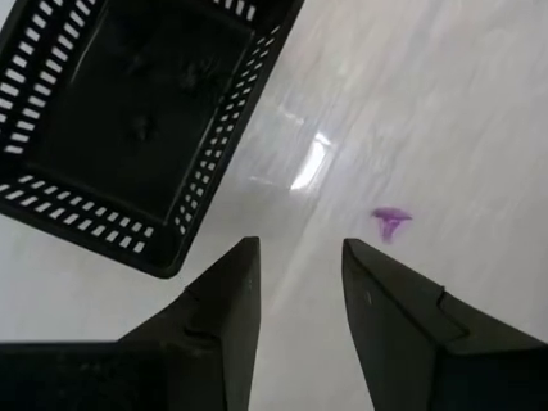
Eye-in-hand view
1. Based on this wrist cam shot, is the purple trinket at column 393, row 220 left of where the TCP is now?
no
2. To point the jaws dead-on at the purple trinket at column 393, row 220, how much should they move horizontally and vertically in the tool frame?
To center the purple trinket at column 393, row 220 on the tool axis, the gripper moves 0.071 m right and 0.057 m down.
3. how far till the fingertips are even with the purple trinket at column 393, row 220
The approach-axis offset between the TCP and the purple trinket at column 393, row 220 is 0.145 m.
